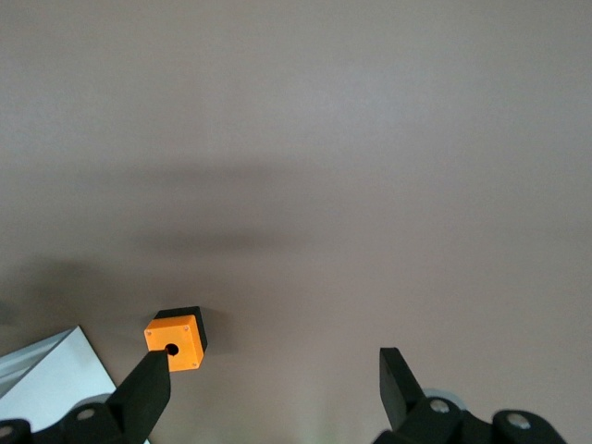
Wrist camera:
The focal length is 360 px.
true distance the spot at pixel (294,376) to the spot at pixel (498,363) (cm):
37
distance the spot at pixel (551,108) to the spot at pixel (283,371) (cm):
60
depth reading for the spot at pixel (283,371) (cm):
64
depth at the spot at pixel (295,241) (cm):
58
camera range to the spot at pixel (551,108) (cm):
52
